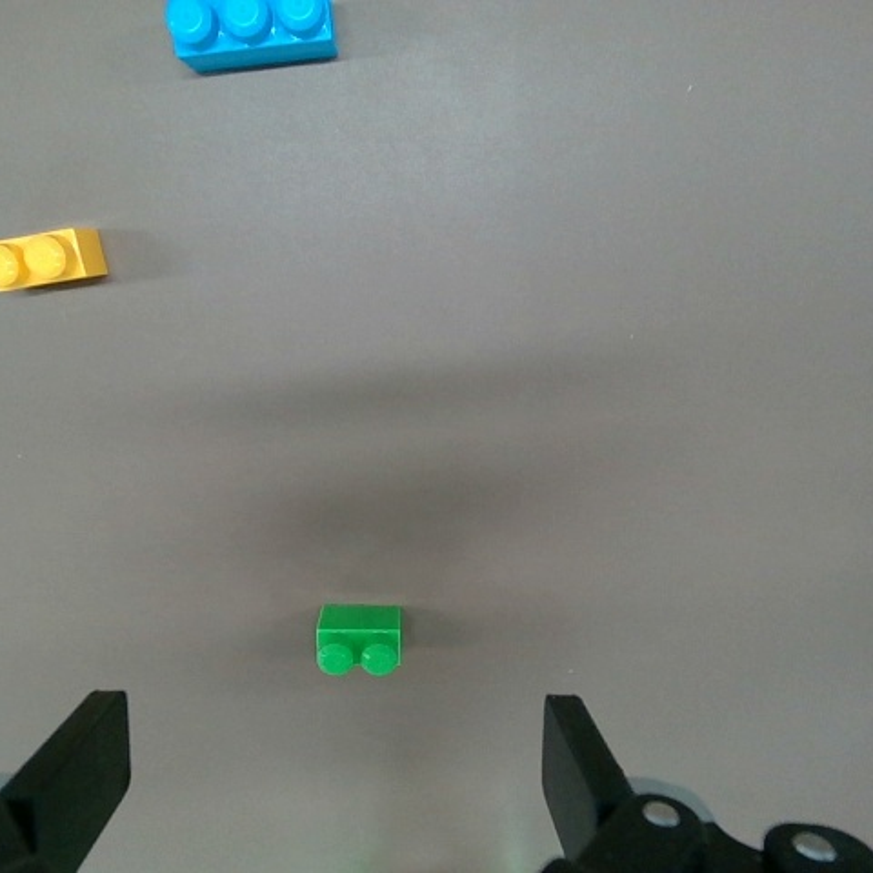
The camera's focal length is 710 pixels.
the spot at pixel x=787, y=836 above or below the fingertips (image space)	below
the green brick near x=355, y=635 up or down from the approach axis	down
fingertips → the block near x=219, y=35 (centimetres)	39.6
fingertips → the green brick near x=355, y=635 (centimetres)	36.1
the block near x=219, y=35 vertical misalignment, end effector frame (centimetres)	27.8 up
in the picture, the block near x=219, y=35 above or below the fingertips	above
